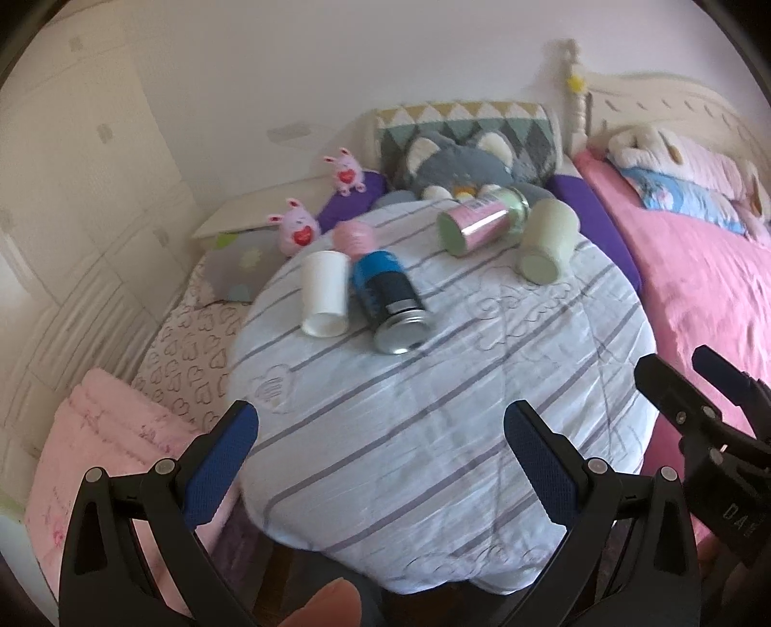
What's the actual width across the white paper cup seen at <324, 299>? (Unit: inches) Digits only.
2.2
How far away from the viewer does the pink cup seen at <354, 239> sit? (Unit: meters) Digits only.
0.379
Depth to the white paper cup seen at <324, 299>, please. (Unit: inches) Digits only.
12.7
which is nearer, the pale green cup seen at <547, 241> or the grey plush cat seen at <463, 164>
pale green cup
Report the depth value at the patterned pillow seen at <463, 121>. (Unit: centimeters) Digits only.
85.3
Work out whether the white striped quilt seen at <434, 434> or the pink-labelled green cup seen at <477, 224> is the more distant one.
pink-labelled green cup
